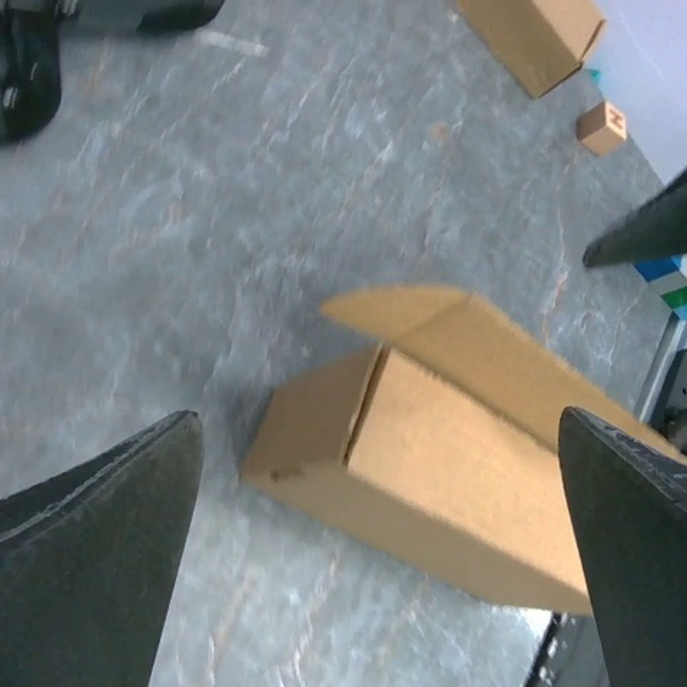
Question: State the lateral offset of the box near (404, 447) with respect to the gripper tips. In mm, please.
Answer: right by 9

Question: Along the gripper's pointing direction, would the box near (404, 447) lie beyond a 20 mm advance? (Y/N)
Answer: Y

